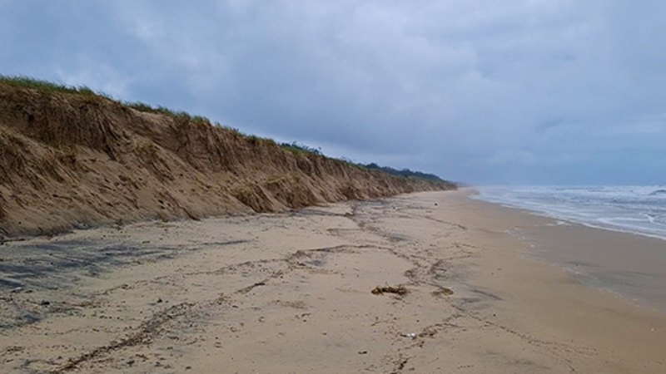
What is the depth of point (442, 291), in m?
6.158
